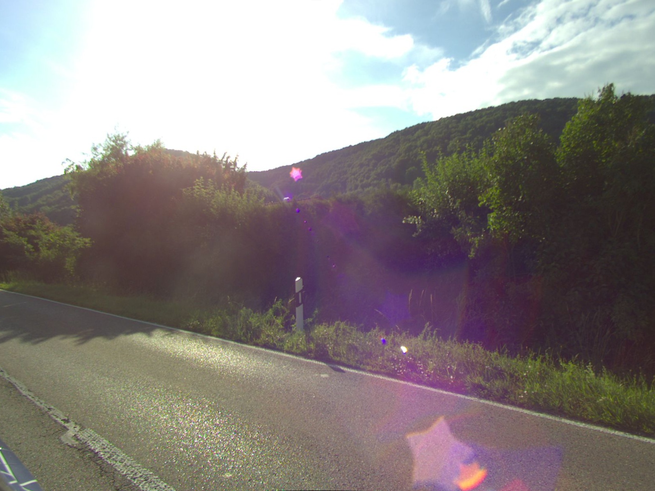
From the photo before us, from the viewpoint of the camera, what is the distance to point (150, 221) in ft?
59.9

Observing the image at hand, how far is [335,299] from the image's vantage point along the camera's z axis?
10.8m

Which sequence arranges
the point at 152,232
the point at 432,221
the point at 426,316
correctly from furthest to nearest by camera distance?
the point at 152,232 > the point at 426,316 > the point at 432,221

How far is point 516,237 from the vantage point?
262 inches

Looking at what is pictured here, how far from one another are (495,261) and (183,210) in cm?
1186

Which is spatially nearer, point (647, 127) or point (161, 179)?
point (647, 127)

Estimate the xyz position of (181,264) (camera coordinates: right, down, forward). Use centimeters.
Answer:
(-576, 72, 1600)

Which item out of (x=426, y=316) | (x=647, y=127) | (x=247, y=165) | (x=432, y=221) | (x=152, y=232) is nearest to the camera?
(x=647, y=127)

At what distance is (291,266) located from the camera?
13.0m

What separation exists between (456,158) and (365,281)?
3.97 meters

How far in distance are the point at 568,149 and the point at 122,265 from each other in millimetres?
17979

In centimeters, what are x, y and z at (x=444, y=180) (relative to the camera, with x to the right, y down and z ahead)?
(262, -141, 920)

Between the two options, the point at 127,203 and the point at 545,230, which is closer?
the point at 545,230

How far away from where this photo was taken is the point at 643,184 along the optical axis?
5614mm

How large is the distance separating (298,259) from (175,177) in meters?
10.2

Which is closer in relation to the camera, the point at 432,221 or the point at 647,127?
the point at 647,127

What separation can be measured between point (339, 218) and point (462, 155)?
12.1 feet

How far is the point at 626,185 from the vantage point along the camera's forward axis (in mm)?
5959

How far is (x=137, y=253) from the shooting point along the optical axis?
20062 millimetres

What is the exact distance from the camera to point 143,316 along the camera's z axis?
9.38 m

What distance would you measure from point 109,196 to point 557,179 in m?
18.0

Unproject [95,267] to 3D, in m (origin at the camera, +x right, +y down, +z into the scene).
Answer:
(-11.04, 1.04, 19.24)

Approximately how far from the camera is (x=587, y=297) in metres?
5.81
